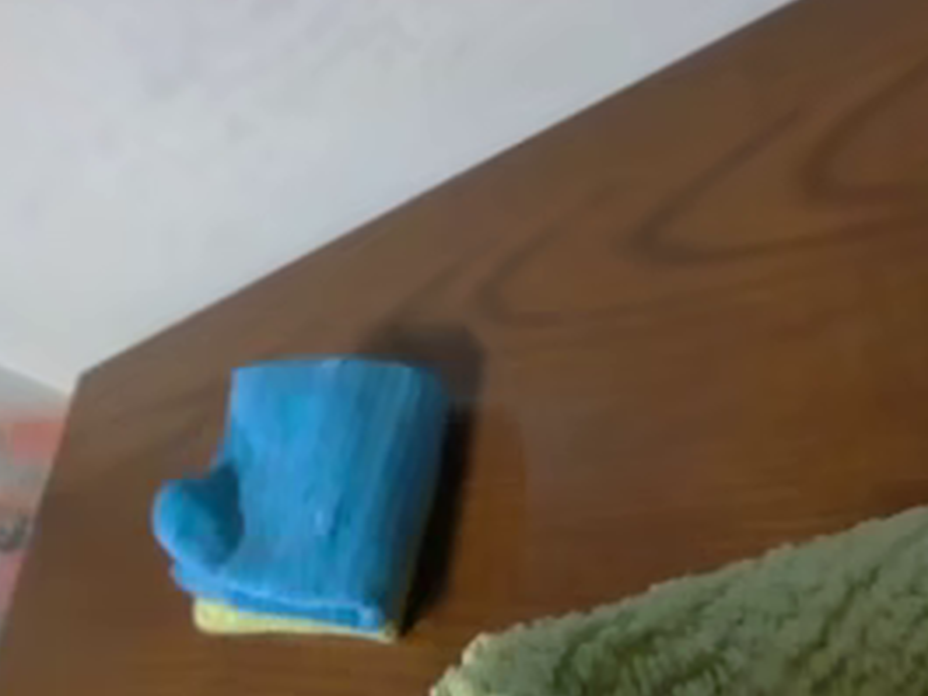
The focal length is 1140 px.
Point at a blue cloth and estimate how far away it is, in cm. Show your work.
Pixel: (288, 533)
Edge pixels: (274, 612), (319, 361)
Span in pixels = sqrt((319 - 274)^2 + (612 - 361)^2) = 255 px
Actual span: about 13.2 cm
Depth = focal length * actual span / span in pixels = 1140 * 13.2 / 255 = 59.0 cm
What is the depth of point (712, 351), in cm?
48.7
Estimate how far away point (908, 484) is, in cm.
39.3
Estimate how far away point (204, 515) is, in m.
0.607
